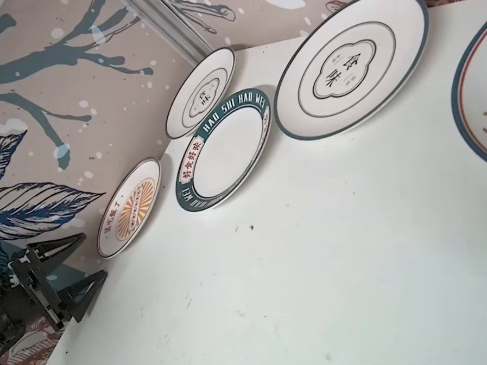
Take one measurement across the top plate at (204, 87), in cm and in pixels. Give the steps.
Actual span ≈ 17.6 cm
Edge pixels: (169, 137), (230, 50)
Span in pixels = √((230 − 169)² + (137 − 50)²) = 106 px
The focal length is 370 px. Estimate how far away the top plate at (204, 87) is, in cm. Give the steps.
Depth = focal length × actual span ÷ span in pixels = 370 × 17.6 ÷ 106 = 61.4 cm
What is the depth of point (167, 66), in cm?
72.0
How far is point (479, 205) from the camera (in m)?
0.243
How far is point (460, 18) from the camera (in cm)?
32.7
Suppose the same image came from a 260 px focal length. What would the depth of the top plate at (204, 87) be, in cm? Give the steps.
Depth = focal length × actual span ÷ span in pixels = 260 × 17.6 ÷ 106 = 43.2 cm
